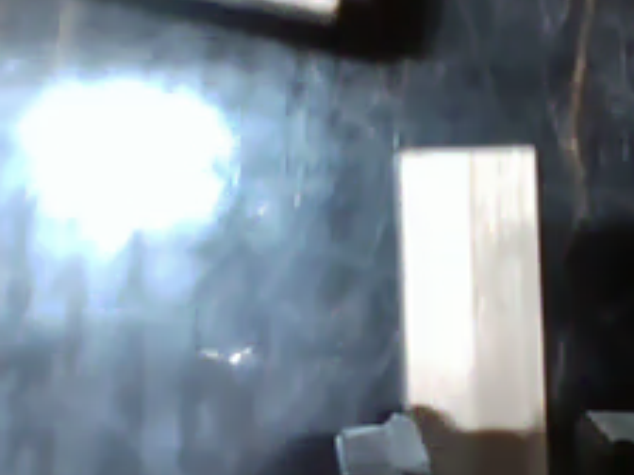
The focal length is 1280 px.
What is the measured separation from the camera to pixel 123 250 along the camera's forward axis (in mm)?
249

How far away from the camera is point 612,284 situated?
24.8 cm

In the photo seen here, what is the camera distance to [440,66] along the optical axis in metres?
0.247

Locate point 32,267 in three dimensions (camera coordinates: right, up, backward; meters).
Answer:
(-0.055, -0.006, -0.249)

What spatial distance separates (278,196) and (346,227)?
14 millimetres

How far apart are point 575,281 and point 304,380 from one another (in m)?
0.055

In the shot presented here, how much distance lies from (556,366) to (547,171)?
0.037 m

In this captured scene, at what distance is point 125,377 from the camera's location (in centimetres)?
24.9

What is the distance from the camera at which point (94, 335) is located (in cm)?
24.9

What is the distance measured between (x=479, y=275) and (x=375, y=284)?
2.0 cm

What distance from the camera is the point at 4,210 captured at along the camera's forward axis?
24.9 cm

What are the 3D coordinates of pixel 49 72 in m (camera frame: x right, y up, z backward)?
(-0.052, 0.032, -0.248)

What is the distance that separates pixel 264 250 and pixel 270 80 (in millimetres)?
33

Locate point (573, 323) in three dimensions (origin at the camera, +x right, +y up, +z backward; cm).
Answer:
(4.9, -1.6, -24.8)

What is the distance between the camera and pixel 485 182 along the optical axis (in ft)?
0.800

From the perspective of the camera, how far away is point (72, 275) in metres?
0.249

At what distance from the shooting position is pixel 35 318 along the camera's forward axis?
0.817ft
